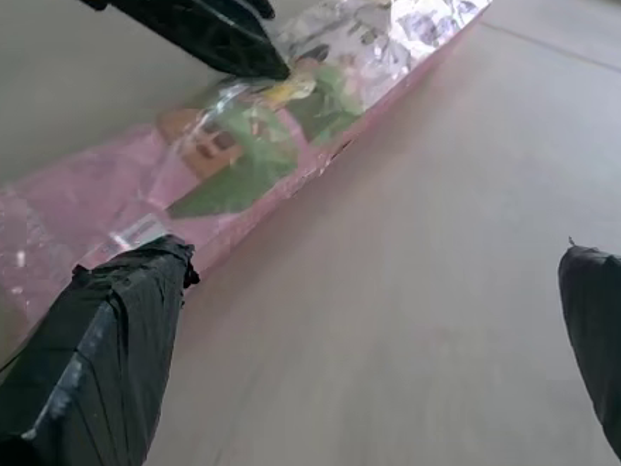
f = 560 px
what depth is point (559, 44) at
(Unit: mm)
around 335 mm
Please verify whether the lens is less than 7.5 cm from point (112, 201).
no
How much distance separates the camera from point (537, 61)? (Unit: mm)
around 322 mm
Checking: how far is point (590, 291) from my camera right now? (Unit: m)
around 0.091 m
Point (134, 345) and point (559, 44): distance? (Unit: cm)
around 34.0 cm
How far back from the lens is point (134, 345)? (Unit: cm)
around 7.7 cm
